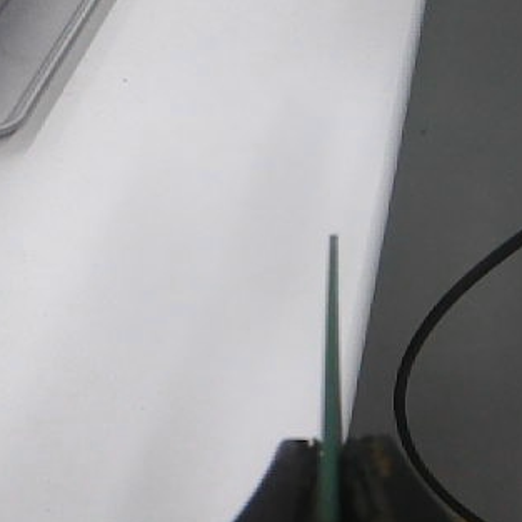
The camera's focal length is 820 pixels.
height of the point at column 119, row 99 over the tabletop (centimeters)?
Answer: Its height is 0.0 cm.
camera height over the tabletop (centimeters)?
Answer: The camera is at 30.5 cm.
